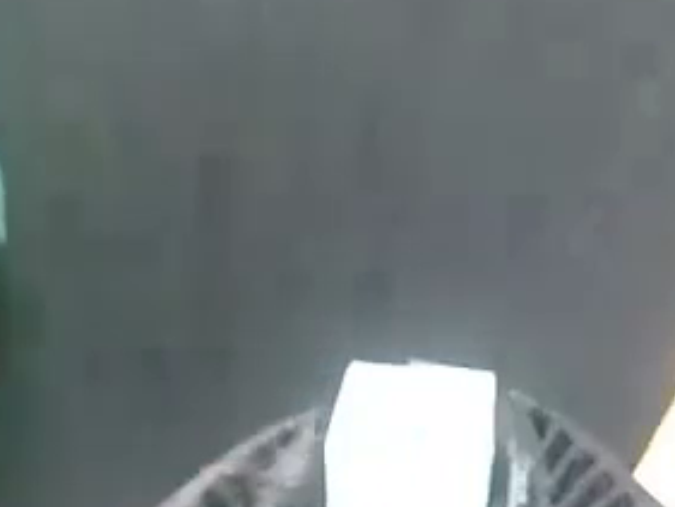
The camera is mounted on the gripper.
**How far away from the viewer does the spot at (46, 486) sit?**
24.7 cm

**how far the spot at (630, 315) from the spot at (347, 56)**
10.2 cm

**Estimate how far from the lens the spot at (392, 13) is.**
29.7 cm

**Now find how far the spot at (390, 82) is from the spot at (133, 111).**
6.6 cm

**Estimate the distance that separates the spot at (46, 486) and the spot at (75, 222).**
6.1 cm

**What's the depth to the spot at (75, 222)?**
26.5 cm

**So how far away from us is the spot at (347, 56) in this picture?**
29.1 cm

